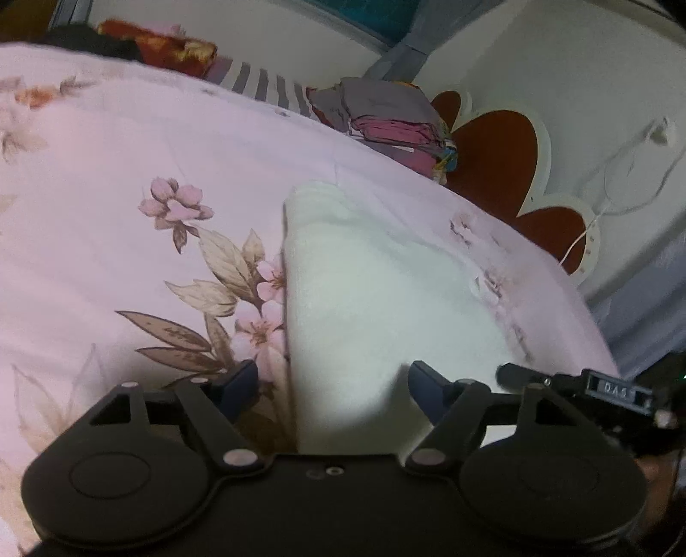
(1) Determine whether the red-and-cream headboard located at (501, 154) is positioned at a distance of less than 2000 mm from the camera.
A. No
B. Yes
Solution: B. Yes
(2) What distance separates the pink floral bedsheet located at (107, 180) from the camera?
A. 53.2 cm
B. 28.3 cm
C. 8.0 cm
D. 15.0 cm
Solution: D. 15.0 cm
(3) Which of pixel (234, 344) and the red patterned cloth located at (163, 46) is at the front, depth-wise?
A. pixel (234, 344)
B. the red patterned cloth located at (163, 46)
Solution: A. pixel (234, 344)
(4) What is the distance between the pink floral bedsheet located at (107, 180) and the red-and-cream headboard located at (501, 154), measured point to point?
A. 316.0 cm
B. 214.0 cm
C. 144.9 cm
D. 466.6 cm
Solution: C. 144.9 cm
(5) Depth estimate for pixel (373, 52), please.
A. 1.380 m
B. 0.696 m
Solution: A. 1.380 m
